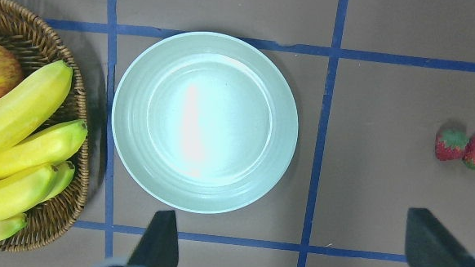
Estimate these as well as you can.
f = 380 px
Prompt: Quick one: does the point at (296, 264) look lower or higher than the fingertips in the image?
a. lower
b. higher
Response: a.

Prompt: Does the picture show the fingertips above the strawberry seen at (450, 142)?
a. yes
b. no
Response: b.

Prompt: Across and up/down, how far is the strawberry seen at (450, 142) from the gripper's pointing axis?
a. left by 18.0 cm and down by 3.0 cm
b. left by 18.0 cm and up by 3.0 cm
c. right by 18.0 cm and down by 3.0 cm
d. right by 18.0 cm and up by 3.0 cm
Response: c.

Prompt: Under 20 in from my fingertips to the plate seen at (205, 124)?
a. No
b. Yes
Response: b.

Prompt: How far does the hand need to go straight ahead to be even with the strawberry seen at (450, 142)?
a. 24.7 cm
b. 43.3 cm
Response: a.

